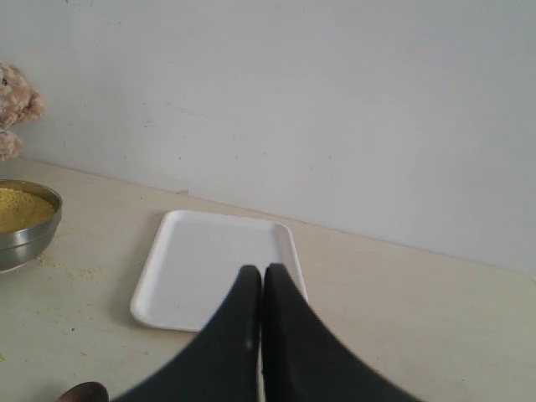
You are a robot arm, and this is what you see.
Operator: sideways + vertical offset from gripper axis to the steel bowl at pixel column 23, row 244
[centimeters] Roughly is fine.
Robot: 25 left, 14 down
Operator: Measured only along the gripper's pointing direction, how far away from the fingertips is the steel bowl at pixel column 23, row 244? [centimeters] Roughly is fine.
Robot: 29
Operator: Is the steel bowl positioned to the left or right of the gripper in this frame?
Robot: left
